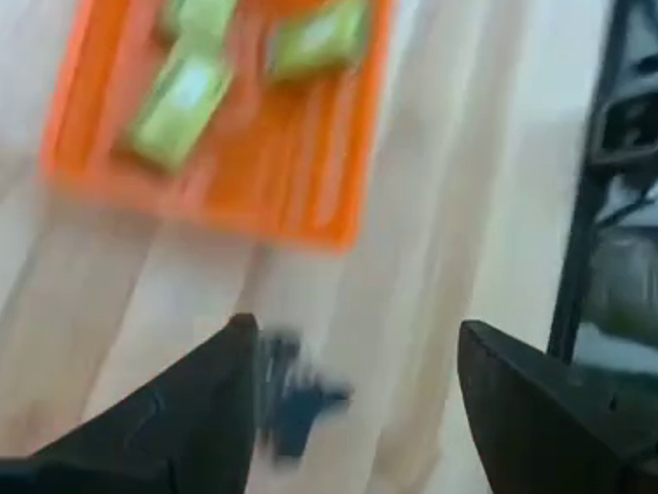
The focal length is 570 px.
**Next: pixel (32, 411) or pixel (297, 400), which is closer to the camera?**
Pixel (32, 411)

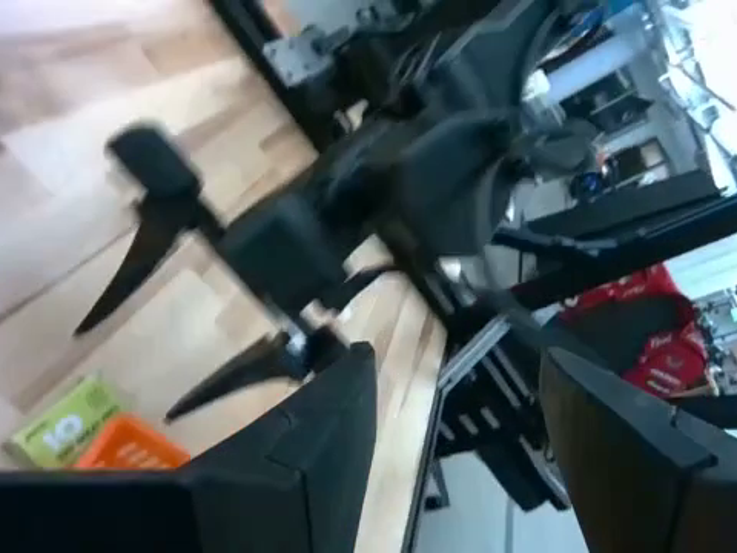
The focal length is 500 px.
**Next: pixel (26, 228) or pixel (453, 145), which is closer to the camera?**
Pixel (453, 145)

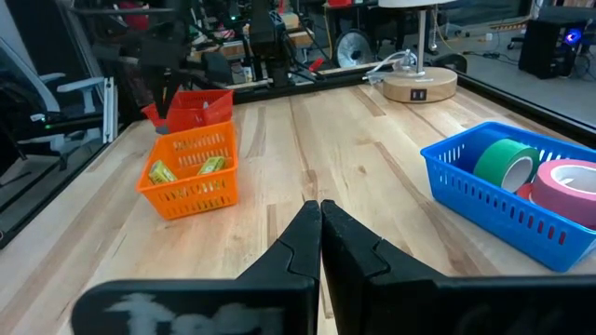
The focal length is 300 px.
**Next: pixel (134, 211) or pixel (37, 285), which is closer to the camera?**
Pixel (37, 285)

